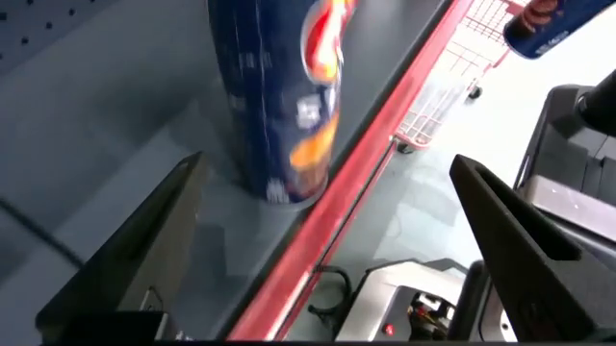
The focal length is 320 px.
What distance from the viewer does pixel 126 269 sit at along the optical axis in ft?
0.249

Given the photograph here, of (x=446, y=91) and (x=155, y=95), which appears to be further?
(x=446, y=91)

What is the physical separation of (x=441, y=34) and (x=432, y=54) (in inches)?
1.20

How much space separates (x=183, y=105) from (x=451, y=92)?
153.8 centimetres

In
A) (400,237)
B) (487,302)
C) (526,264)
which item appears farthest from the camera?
(400,237)

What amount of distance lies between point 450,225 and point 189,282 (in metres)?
1.330

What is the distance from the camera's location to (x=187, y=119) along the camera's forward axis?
27.4 centimetres

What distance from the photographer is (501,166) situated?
4.917 feet

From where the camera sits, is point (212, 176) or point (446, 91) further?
point (446, 91)

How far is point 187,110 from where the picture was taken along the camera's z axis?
27.9 cm

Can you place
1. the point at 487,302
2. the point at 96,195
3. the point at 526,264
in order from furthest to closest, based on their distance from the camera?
the point at 487,302
the point at 96,195
the point at 526,264

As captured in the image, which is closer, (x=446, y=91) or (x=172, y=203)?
(x=172, y=203)

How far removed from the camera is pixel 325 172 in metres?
0.237

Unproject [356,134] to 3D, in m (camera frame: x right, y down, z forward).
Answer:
(0.043, -0.040, 0.279)

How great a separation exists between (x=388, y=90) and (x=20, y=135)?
0.323 metres

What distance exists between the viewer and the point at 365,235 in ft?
4.142

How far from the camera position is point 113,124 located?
268 mm

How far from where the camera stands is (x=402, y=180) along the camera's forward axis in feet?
4.575

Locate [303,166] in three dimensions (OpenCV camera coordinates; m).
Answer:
(-0.002, -0.008, 0.203)

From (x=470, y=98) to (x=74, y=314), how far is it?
1870mm

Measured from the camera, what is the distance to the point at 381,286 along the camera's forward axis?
3.081 ft

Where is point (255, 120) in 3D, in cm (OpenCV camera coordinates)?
(-2.7, -3.1, 16.7)

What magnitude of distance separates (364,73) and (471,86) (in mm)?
1464
